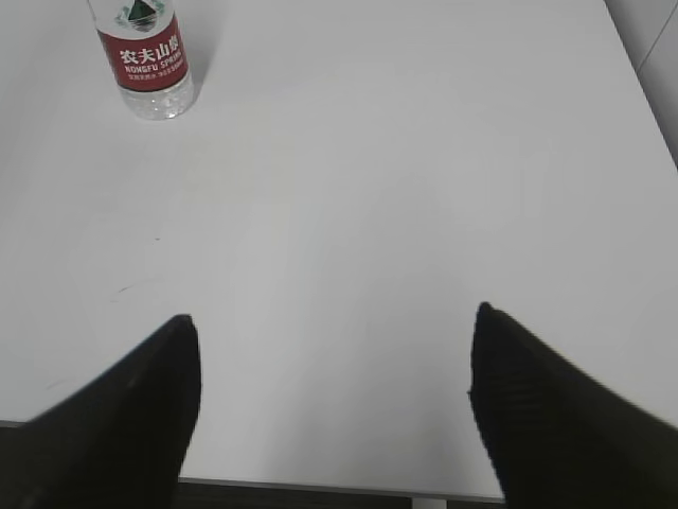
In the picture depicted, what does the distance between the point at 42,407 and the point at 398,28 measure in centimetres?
47.6

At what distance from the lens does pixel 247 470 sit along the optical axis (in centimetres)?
30.1

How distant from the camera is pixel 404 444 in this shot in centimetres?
31.3

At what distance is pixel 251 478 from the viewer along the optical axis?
0.982 feet

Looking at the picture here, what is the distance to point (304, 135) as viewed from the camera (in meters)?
0.463

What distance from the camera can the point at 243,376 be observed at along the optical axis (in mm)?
333

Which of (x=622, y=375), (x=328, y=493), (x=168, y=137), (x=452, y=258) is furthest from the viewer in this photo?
(x=168, y=137)

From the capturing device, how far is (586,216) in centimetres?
42.1

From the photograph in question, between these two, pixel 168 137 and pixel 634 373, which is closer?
pixel 634 373

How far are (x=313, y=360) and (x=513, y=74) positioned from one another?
0.359m

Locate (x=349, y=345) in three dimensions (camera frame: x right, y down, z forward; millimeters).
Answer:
(5, 74, 348)

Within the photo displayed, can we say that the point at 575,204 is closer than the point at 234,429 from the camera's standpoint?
No

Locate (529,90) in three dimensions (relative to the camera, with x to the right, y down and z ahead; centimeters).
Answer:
(18.3, -14.1, 51.0)

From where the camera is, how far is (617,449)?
0.069m

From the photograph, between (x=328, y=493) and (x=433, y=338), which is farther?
(x=433, y=338)

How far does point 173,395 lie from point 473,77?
19.13 inches

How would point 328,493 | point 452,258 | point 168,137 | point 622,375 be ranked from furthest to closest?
point 168,137 → point 452,258 → point 622,375 → point 328,493

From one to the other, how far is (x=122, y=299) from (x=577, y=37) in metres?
0.522

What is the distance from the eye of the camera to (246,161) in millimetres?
442

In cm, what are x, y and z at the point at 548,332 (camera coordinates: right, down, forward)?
(14.3, 6.7, 36.0)

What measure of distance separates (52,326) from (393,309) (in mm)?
229

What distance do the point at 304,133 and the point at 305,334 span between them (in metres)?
0.195

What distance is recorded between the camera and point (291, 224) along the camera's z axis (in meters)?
0.405
